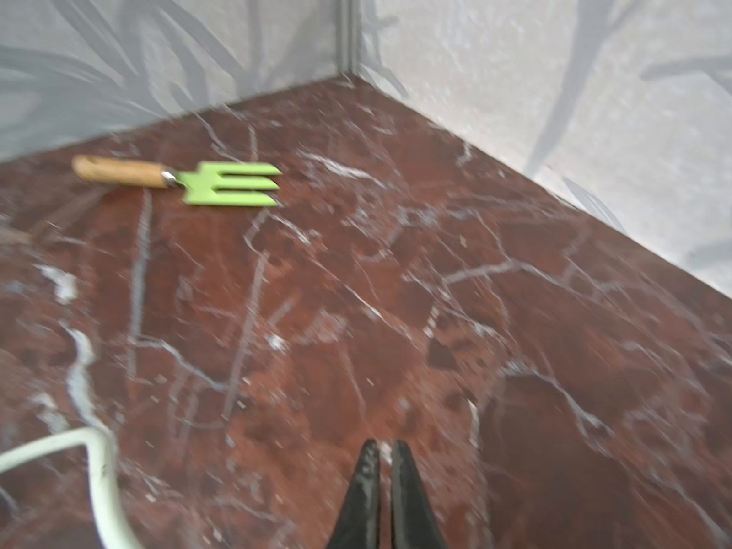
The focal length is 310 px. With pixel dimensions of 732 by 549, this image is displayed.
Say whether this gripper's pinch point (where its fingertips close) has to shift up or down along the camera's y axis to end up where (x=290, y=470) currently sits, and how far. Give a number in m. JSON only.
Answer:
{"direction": "down", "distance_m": 0.061}

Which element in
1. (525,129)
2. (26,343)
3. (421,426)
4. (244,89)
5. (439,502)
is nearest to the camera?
(439,502)

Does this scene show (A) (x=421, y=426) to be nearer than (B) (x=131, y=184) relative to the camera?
Yes

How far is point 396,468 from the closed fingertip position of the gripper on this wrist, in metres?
0.016

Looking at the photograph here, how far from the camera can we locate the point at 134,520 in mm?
176

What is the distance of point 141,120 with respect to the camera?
45.7 centimetres

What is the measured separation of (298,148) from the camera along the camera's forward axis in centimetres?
40.5

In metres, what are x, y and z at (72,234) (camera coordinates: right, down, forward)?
(-0.270, -0.034, 0.301)

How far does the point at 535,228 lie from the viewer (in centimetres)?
33.3

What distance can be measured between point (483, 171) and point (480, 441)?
0.310 m

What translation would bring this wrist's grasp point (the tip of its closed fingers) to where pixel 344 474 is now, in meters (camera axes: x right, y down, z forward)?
(-0.019, 0.064, 0.096)

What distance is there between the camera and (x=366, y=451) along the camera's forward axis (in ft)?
0.308

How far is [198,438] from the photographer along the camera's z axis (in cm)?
20.1

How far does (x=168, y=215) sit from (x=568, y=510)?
15.74 inches

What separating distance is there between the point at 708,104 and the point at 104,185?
1.975ft

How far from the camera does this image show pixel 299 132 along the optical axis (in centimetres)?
43.0

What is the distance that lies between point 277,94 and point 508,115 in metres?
0.348

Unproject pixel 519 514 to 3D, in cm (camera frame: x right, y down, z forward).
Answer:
(9.3, 13.5, 18.0)

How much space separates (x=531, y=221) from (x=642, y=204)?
0.131 metres

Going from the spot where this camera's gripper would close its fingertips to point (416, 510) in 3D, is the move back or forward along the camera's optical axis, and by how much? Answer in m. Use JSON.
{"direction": "back", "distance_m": 0.029}

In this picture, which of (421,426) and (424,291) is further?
(424,291)

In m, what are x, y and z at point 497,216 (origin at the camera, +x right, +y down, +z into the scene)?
(0.150, -0.062, 0.343)

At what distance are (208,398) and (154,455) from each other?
0.127ft

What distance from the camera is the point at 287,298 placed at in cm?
26.7

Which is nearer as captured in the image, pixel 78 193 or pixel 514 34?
pixel 78 193

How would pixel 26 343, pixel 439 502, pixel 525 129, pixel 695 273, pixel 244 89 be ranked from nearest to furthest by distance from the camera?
pixel 439 502, pixel 26 343, pixel 695 273, pixel 525 129, pixel 244 89

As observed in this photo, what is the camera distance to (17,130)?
39.0 cm
